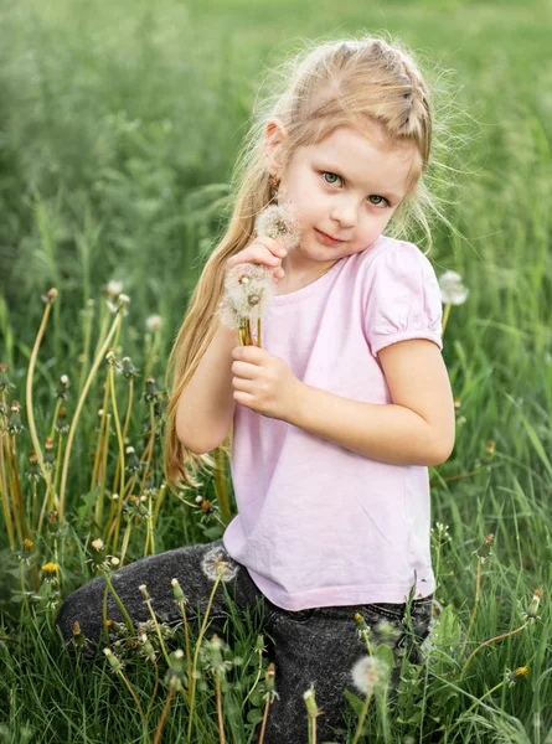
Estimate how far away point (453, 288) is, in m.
2.70
